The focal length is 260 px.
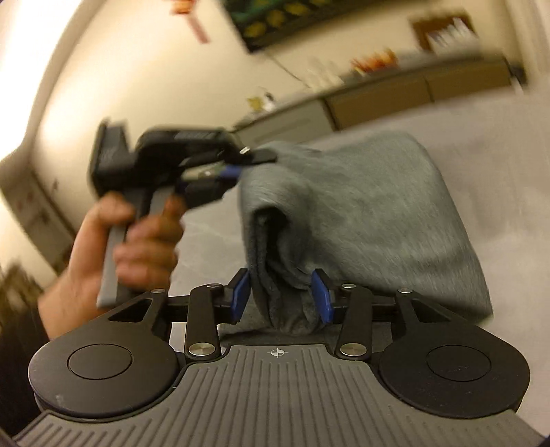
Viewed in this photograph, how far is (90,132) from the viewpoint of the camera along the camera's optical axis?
2405 millimetres

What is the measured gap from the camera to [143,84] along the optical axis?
189.0cm

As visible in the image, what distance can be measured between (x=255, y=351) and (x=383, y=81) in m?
1.430

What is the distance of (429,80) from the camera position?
101.9cm

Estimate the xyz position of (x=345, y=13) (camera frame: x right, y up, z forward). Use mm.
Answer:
(423, 1371, 1208)

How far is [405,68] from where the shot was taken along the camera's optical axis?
1084mm

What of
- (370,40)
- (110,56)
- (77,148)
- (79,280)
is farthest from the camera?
(77,148)

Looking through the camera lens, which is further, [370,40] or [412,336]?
[370,40]

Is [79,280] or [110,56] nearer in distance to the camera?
[79,280]

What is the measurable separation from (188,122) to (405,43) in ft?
6.159

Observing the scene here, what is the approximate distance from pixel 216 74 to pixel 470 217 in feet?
6.789

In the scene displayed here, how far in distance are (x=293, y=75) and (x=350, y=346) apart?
6.228 ft

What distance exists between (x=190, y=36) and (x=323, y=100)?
1.262m

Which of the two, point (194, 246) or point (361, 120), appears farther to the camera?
point (361, 120)

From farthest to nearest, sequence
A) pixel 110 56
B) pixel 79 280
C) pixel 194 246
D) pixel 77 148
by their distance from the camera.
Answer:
1. pixel 77 148
2. pixel 110 56
3. pixel 194 246
4. pixel 79 280

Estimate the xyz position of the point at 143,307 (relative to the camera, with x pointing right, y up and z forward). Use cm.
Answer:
(-4.9, -2.9, 7.9)

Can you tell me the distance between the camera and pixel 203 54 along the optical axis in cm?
164.1

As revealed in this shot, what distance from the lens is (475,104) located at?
0.376 m

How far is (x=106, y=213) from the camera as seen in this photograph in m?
0.169

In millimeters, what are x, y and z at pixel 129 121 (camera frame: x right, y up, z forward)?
(-1578, 1084, 2199)

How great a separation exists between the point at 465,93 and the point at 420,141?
3.736 feet

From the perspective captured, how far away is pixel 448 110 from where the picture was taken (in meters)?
0.404

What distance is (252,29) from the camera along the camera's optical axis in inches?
54.17
